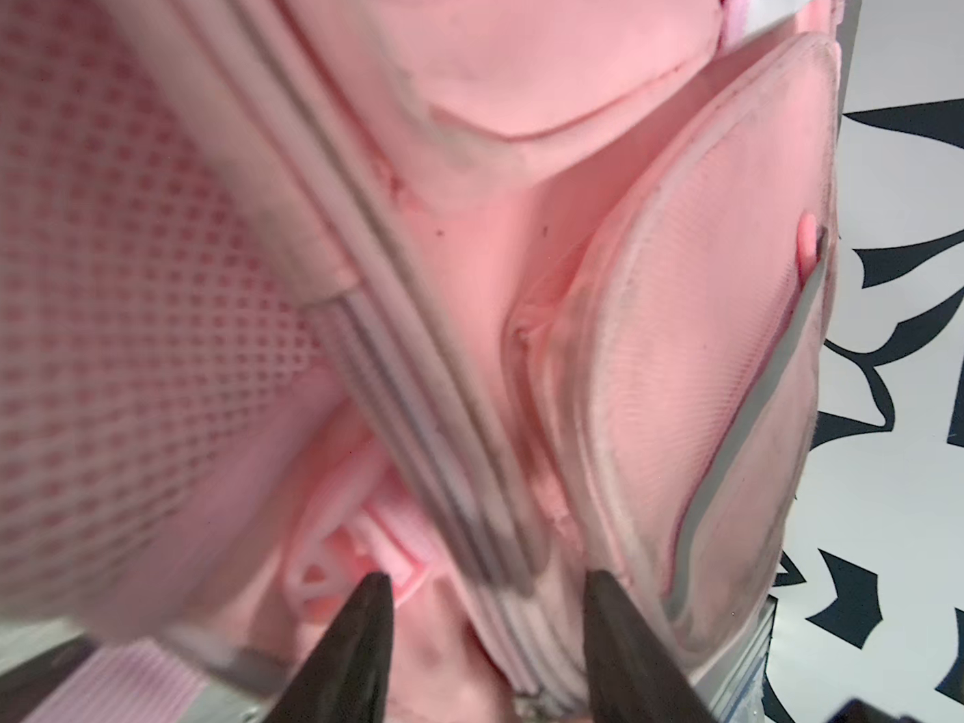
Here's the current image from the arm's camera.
Centering the claw on the pink webbing strap at (109, 715) means moving it 7.4 centimeters to the left and 1.7 centimeters down.
